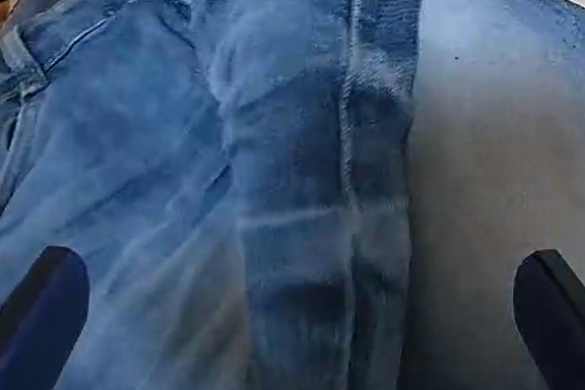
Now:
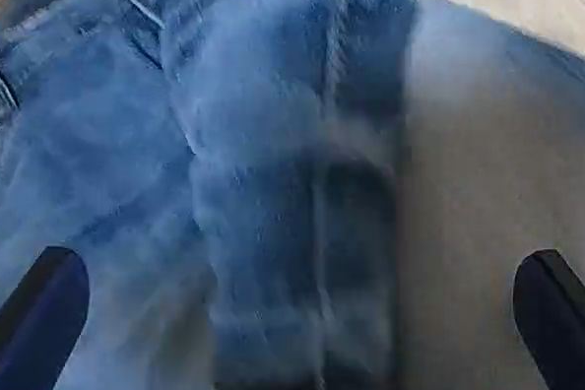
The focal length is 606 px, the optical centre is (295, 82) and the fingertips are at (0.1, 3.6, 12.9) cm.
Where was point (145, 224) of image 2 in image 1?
[172, 183]
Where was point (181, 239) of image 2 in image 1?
[206, 197]
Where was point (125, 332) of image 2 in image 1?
[151, 286]
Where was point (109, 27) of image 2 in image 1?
[135, 7]
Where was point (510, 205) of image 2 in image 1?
[520, 169]
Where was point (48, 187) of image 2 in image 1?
[81, 153]
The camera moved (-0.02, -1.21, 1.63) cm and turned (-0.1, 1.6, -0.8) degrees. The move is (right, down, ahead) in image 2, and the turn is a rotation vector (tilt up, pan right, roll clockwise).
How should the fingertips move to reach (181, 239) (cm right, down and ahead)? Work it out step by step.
Match in image 1: (206, 197)
Lens distortion: too large to triangulate
Depth by eye ≈ 18.9 cm
Right of the camera ≈ -3.7 cm
Down from the camera ≈ 5.1 cm
From the fingertips = (right, down, depth) - fingertips = (-3.7, 5.1, 18.9) - (0.1, 3.6, 12.9) = (-3.8, 1.5, 6.0) cm
Would closing now pinch that exact spot? no
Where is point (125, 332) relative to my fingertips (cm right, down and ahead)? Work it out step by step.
Match in image 1: (151, 286)
Lens distortion: too large to triangulate
Depth by eye ≈ 17.1 cm
Right of the camera ≈ -5.3 cm
Down from the camera ≈ 7.7 cm
From the fingertips = (right, down, depth) - fingertips = (-5.3, 7.7, 17.1) - (0.1, 3.6, 12.9) = (-5.4, 4.1, 4.2) cm
Would closing now pinch that exact spot? no
